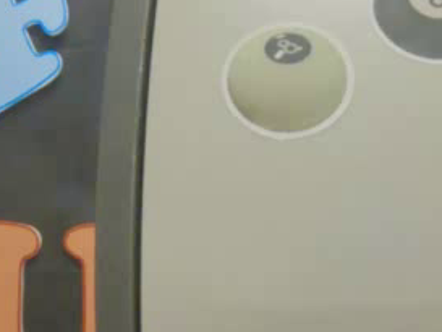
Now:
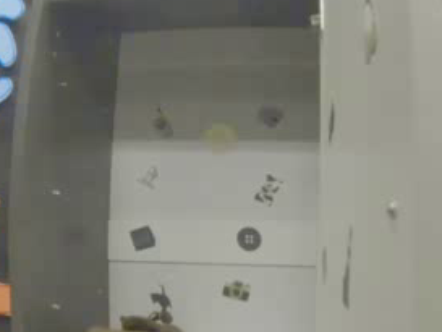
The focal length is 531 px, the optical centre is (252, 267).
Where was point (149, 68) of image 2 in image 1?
hidden
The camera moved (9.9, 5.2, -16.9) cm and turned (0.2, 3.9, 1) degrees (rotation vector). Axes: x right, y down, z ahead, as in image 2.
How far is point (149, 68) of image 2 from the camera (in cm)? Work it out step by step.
Match in image 1: hidden, so can't triangulate
Depth by eye ≈ 89.2 cm
